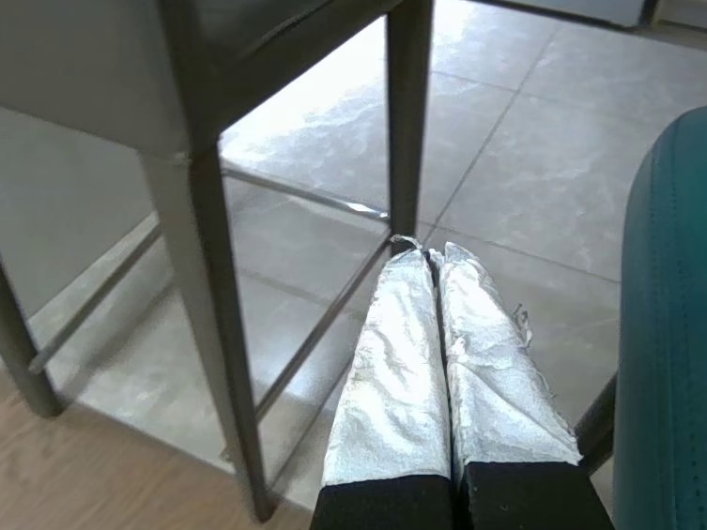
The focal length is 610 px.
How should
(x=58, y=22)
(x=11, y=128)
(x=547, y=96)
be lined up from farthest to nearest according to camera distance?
(x=547, y=96)
(x=11, y=128)
(x=58, y=22)

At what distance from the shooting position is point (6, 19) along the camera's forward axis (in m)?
0.377

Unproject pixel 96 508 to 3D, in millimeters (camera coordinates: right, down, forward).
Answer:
(-331, 316, 784)

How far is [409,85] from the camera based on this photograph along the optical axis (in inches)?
29.00

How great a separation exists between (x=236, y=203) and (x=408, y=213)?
1.588ft

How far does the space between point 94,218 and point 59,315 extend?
17.8 centimetres

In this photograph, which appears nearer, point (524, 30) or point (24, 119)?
point (24, 119)

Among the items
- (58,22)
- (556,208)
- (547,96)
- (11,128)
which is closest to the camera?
(58,22)

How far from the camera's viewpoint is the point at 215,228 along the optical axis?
47.0cm

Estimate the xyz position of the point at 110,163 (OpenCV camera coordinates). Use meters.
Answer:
(-0.415, -0.172, 1.082)

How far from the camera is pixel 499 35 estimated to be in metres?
1.837

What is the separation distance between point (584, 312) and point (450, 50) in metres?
1.015

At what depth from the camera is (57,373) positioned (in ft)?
3.063

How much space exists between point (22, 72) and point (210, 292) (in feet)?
0.640

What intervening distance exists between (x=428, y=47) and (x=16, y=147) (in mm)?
606

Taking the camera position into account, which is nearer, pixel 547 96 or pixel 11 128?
pixel 11 128

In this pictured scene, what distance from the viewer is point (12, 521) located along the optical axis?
773 millimetres

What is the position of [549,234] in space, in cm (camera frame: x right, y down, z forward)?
(38.4, -5.9, 118.7)

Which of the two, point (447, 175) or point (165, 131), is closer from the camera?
point (165, 131)

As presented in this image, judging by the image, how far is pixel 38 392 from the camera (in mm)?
827

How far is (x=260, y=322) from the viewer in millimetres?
1018

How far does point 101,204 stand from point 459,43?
3.794 ft

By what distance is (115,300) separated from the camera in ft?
3.430
